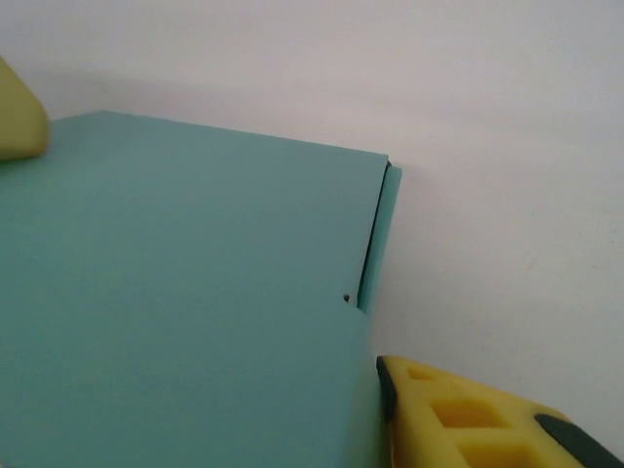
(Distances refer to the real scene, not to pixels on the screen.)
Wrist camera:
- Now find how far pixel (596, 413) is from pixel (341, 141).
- 169 mm
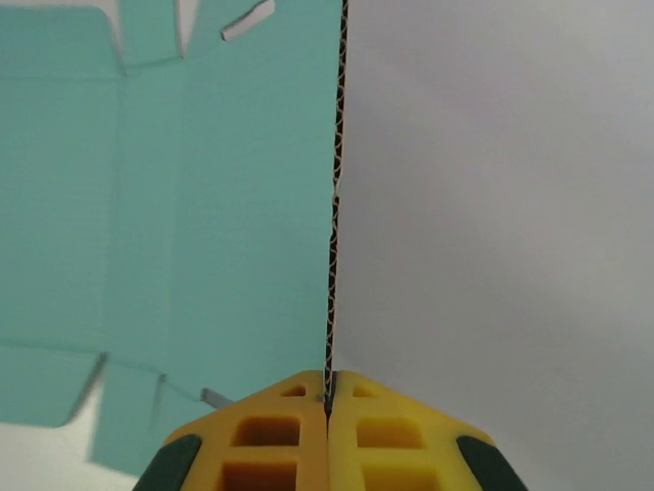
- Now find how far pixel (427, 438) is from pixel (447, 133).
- 197 mm
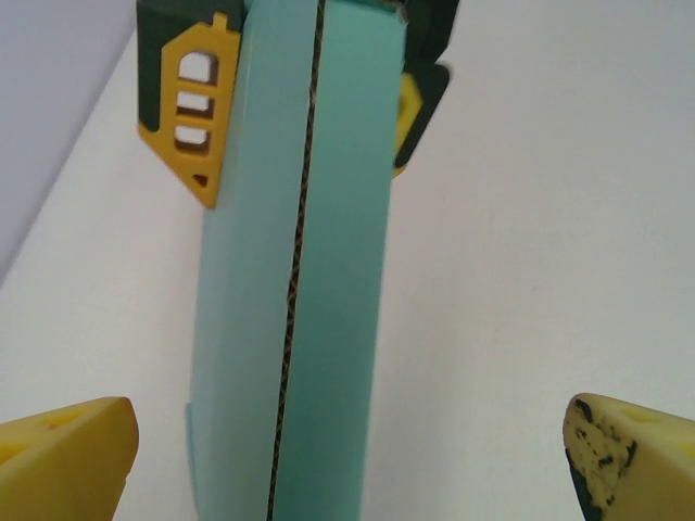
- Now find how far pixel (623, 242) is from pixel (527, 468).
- 133 mm
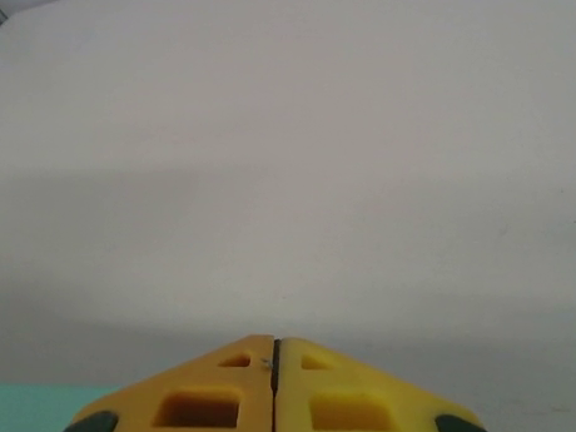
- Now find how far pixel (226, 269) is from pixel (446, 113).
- 151 mm
